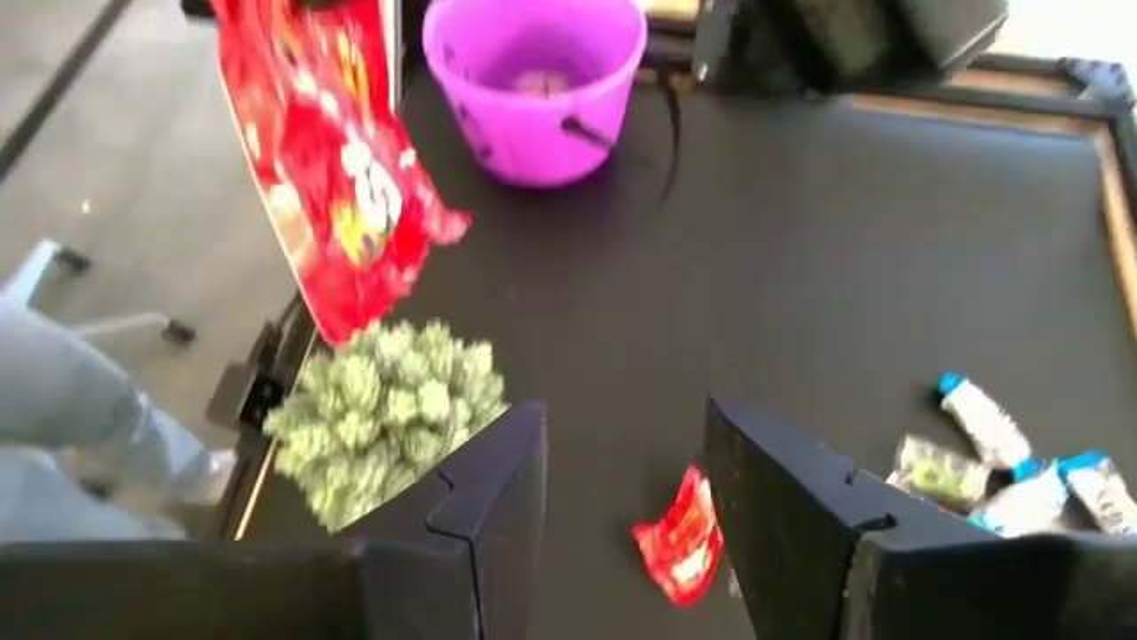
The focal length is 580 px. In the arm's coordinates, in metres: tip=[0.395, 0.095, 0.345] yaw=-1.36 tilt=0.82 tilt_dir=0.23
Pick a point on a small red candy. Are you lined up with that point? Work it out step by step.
Small red candy: at (681, 532)
Going straight down, the gripper lands at: (606, 555)
Gap right in the picture ≈ 0.054 m
Gap up in the picture ≈ 0.015 m
Picture right, in the arm's axes = (cos(yaw), sin(yaw)) = (cos(-1.36), sin(-1.36)) = (0.209, -0.978)
Picture up, in the arm's axes = (-sin(yaw), cos(yaw)) = (0.978, 0.209)
Move = gap right × picture right + gap up × picture up = 0.054 × (0.209, -0.978) + 0.015 × (0.978, 0.209) = (0.026, -0.050) m
Goal = tip + move = (0.395, 0.095) + (0.026, -0.050) = (0.421, 0.045) m
Length of the move = √(0.026² + (-0.050)²) = 0.056 m
Lined up (within 0.02 m)? 0.056 ≥ 0.02, so no
